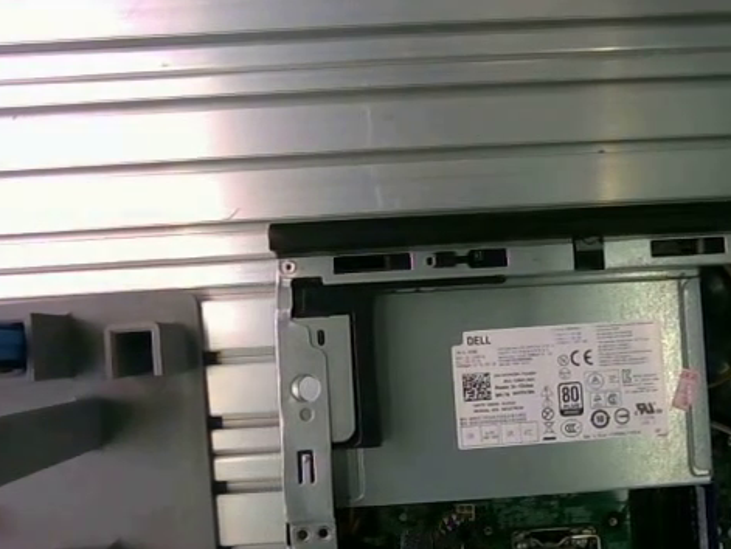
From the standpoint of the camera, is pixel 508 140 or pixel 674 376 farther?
pixel 508 140

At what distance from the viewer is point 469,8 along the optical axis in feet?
1.28

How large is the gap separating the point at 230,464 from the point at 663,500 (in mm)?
259

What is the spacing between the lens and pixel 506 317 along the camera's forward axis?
0.22 metres

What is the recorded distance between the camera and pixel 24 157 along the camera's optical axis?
0.39 m

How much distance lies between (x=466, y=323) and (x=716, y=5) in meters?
0.32

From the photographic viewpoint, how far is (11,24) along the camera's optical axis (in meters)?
0.39

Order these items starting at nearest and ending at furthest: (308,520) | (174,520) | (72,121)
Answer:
(308,520) → (174,520) → (72,121)

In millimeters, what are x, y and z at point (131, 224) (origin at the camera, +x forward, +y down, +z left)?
(383, -30, 142)

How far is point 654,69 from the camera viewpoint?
38.6 centimetres

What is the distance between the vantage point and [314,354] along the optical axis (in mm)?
208

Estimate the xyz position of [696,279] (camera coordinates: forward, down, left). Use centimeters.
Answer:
(22.0, 0.2, -12.2)

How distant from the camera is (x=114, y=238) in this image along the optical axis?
1.257 ft

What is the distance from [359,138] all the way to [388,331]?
0.20 meters

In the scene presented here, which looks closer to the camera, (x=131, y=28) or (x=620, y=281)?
(x=620, y=281)

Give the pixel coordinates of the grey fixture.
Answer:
(72,464)

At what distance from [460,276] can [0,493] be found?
32.4 centimetres

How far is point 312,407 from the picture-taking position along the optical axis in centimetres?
20.6
